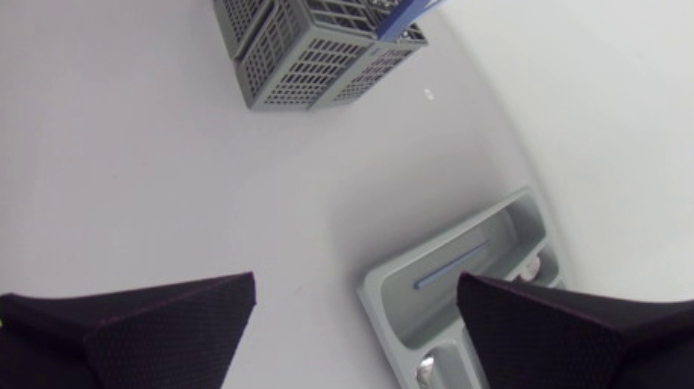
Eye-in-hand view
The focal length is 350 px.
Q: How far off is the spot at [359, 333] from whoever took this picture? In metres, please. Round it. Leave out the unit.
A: 0.29
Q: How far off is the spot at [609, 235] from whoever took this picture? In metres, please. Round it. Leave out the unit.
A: 0.59
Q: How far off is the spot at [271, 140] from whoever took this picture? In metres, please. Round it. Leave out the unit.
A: 0.31
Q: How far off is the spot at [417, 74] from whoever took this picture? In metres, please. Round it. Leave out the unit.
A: 0.52
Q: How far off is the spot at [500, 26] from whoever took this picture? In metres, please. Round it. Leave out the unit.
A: 0.64
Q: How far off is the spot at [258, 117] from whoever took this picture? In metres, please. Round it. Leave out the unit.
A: 0.31
